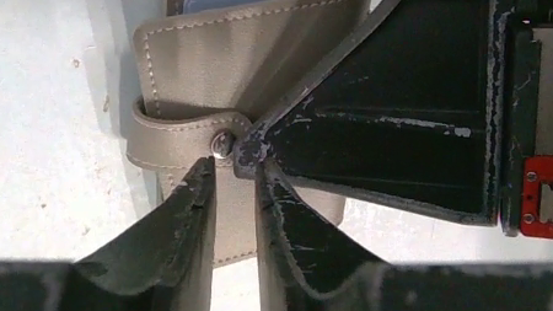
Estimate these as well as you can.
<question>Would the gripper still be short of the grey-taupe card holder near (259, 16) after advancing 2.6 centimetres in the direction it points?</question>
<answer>yes</answer>
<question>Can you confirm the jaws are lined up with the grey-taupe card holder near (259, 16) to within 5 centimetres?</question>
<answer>yes</answer>
